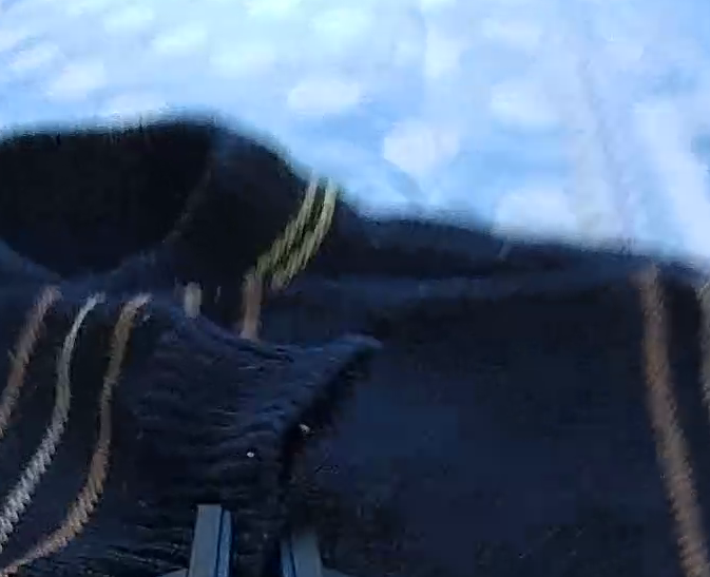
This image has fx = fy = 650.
pixel (353, 208) range from camera (centimetres):
19
camera range to pixel (471, 505) (centimetres):
13
depth to pixel (277, 300) (centimetres):
17
pixel (311, 392) depth (centimetres):
14
